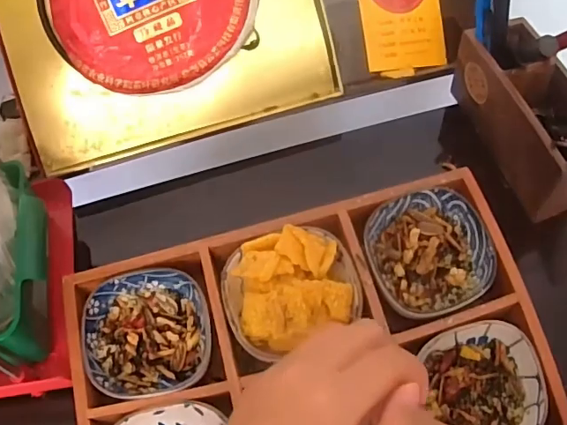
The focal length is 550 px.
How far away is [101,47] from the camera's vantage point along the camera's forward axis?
16.80 inches

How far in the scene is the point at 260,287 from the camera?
363 mm

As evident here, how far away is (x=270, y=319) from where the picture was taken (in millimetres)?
354

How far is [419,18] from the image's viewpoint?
522 mm

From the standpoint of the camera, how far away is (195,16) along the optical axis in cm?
43.3

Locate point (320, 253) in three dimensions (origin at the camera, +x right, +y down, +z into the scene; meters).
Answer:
(0.027, 0.028, 0.384)

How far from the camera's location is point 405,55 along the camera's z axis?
0.530m

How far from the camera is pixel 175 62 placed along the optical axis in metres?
0.445

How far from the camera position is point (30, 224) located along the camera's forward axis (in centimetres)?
38.3

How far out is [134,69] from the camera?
438 millimetres
